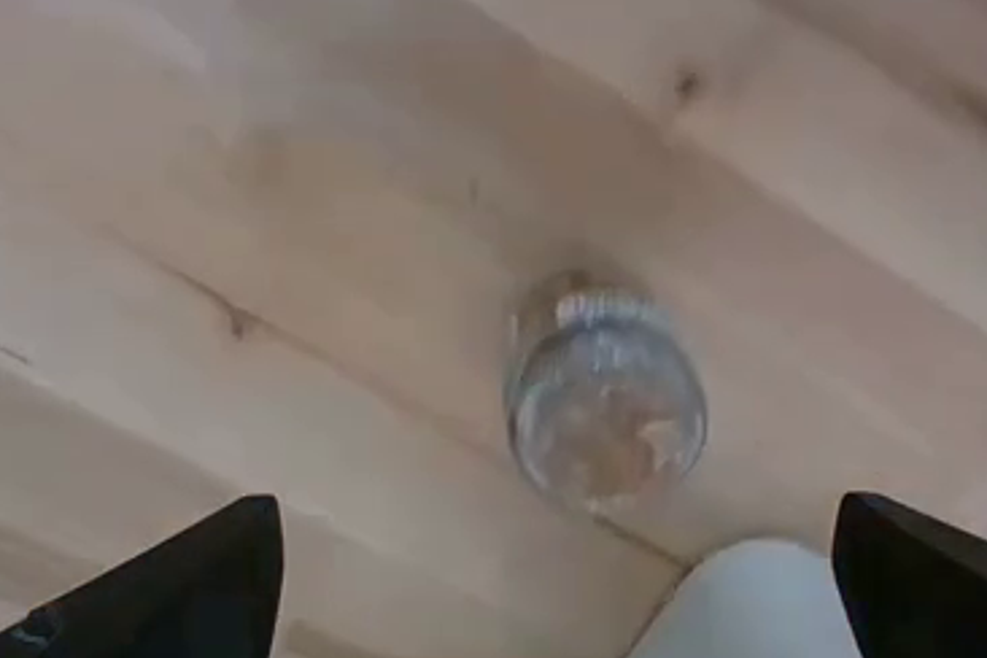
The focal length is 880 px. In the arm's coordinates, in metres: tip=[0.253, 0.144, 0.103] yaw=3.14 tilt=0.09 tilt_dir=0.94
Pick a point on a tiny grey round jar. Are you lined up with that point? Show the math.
Tiny grey round jar: at (608, 397)
Where the gripper would land: (572, 338)
Offset right in the picture: about 0.007 m
Offset up in the picture: about -0.007 m
Picture right, in the arm's axes = (cos(yaw), sin(yaw)) = (cos(3.14), sin(3.14)) = (-1.000, 0.002)
Picture up, in the arm's axes = (-sin(yaw), cos(yaw)) = (-0.002, -1.000)
Move = offset right * picture right + offset up * picture up = 0.007 * (-1.000, 0.002) + (-0.007) * (-0.002, -1.000) = (-0.007, 0.007) m
Goal = tip + move = (0.253, 0.144) + (-0.007, 0.007) = (0.246, 0.151) m
Length of the move = sqrt((-0.007)^2 + 0.007^2) = 0.010 m
Lined up (within 0.02 m)? 0.010 < 0.02, so yes
